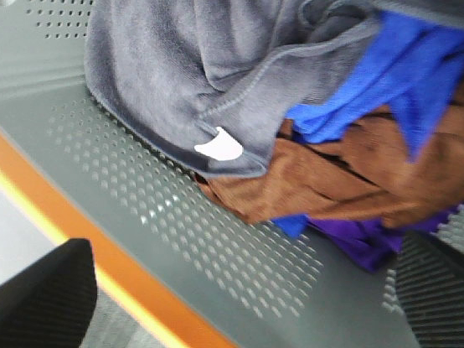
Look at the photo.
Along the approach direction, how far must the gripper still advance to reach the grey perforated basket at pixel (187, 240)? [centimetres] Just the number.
16.1

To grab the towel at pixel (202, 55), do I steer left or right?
left

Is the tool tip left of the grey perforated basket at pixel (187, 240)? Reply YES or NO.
NO.

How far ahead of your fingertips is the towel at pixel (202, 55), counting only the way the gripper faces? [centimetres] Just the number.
22.4

